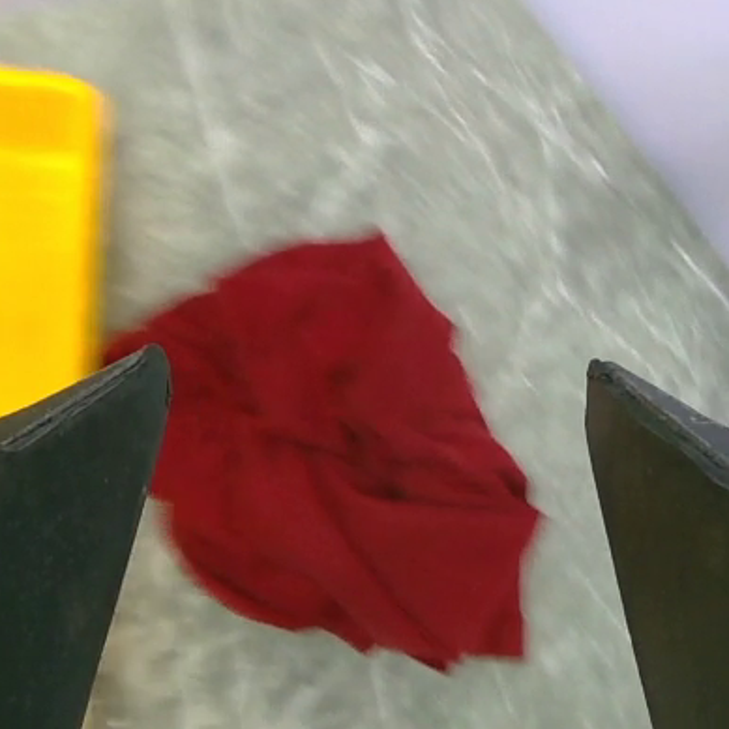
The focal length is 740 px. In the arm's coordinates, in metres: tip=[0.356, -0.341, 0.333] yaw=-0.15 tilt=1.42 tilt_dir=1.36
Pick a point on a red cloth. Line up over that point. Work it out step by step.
Red cloth: pixel (342, 491)
Spot straight below the gripper: (190, 579)
Offset right in the picture ≈ 0.063 m
Offset up in the picture ≈ 0.039 m
Picture right, in the arm's axes = (cos(yaw), sin(yaw)) = (cos(-0.15), sin(-0.15)) = (0.989, -0.149)
Picture up, in the arm's axes = (-sin(yaw), cos(yaw)) = (0.149, 0.989)
Move = offset right * picture right + offset up * picture up = 0.063 * (0.989, -0.149) + 0.039 * (0.149, 0.989) = (0.068, 0.029) m
New position = tip + move = (0.356, -0.341) + (0.068, 0.029) = (0.424, -0.312) m
Length of the move = sqrt(0.068^2 + 0.029^2) = 0.074 m
Lined up before moving (within 0.02 m)? 0.074 >= 0.02, so no
